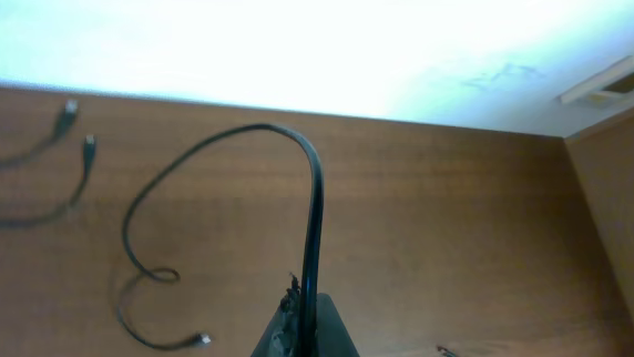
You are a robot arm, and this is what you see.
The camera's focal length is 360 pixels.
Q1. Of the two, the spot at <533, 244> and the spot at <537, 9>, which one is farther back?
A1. The spot at <533, 244>

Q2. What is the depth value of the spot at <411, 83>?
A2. Roughly 22.7 in

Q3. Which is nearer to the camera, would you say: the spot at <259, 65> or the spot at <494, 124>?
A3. The spot at <259, 65>

